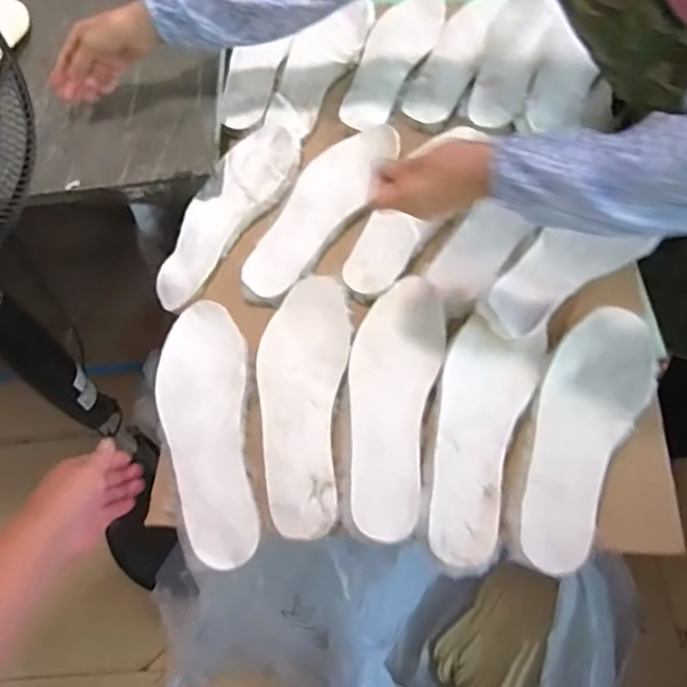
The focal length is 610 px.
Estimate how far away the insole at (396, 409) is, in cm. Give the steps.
Endpoints: (411, 275), (370, 541)
Real size ~ 27.6 cm
Apparent size = sqrt((411 - 370)**2 + (541 - 275)**2) = 269 px
Depth = focal length * real size / apparent size = 610 * 27.6 / 269 = 62.6 cm
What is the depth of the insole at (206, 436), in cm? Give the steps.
Endpoints: (198, 300), (217, 571)
Real size ~ 27.8 cm
Apparent size = sqrt((217 - 198)**2 + (571 - 300)**2) = 272 px
Depth = focal length * real size / apparent size = 610 * 27.8 / 272 = 62.3 cm
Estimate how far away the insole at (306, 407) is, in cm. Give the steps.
Endpoints: (309, 275), (289, 538)
Real size ~ 27.2 cm
Apparent size = sqrt((309 - 289)**2 + (538 - 275)**2) = 264 px
Depth = focal length * real size / apparent size = 610 * 27.2 / 264 = 62.8 cm
